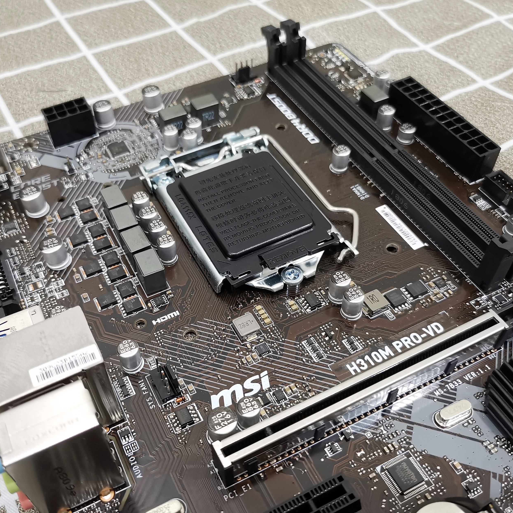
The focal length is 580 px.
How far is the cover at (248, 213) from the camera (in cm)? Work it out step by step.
Endpoints: (234, 158), (307, 277)
True size ≈ 4.9 cm
Apparent size = sqrt((307 - 234)^2 + (277 - 158)^2) = 140 px
Distance = focal length * true size / apparent size = 580 * 4.9 / 140 = 20.3 cm
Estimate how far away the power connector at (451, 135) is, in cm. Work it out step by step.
Endpoints: (389, 87), (492, 169)
True size ≈ 5.2 cm
Apparent size = sqrt((492 - 389)^2 + (169 - 87)^2) = 132 px
Distance = focal length * true size / apparent size = 580 * 5.2 / 132 = 22.8 cm
